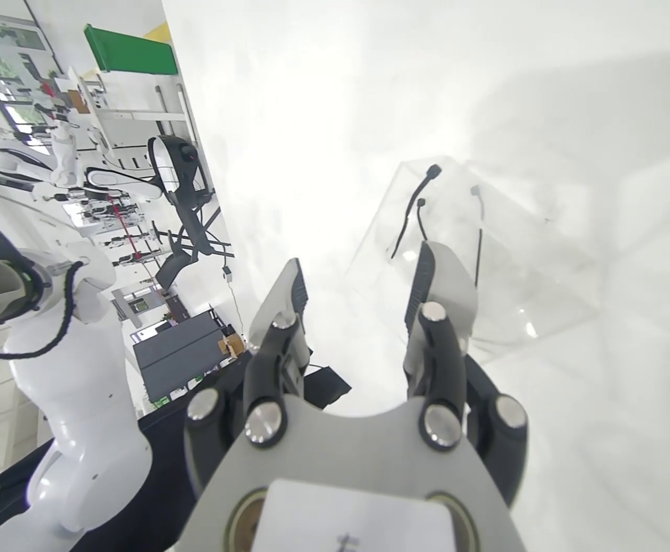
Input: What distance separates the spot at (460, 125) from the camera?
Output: It's 122 millimetres away.
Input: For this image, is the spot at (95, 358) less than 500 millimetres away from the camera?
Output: Yes.
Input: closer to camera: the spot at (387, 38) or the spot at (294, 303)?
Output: Pretty sure it's the spot at (294, 303).
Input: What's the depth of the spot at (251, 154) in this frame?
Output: Around 283 millimetres.
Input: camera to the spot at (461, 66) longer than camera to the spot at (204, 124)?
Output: No.
